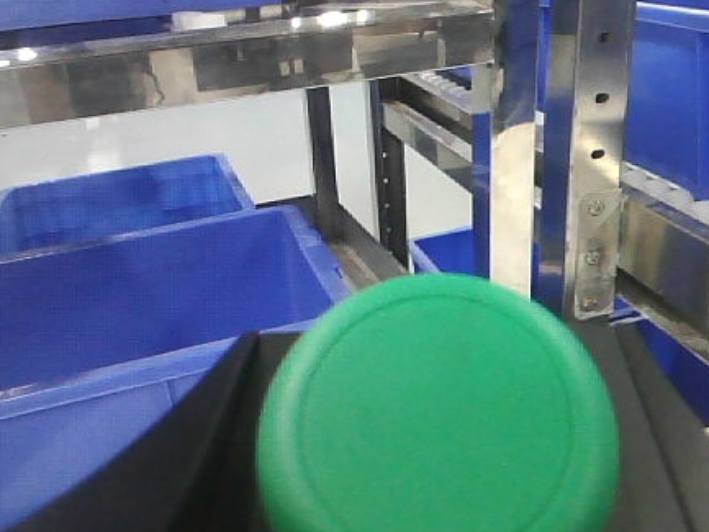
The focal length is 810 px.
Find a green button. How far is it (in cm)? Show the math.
Position in the image: (439, 442)
Opposite edges: (259, 440), (616, 440)
Span in pixels = 616 - 259 = 357 px
Real span ≈ 3.6 cm
Distance = focal length × real span / span in pixels = 810 × 3.6 / 357 = 8.2 cm
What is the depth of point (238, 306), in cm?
90.9
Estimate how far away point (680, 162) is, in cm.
75.0
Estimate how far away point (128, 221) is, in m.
1.255
